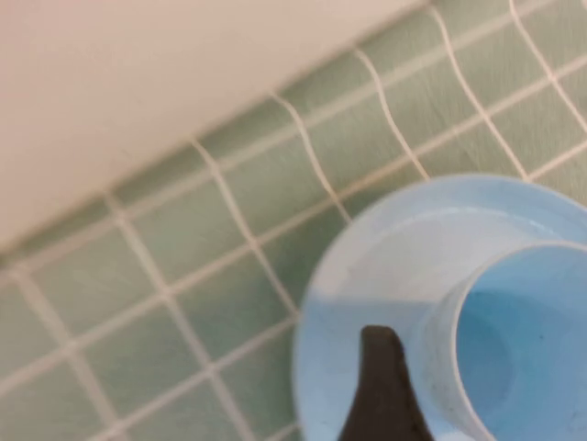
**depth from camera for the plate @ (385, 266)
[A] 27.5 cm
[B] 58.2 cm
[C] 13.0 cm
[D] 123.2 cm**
A

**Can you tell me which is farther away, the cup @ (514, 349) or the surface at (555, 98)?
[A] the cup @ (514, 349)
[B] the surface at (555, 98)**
B

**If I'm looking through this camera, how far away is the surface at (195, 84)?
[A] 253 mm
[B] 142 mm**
A

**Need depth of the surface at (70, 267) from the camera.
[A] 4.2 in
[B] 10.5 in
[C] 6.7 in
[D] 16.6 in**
B

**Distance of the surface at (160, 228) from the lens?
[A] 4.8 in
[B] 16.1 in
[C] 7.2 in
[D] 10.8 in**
D

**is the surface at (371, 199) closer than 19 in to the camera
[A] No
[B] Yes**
B

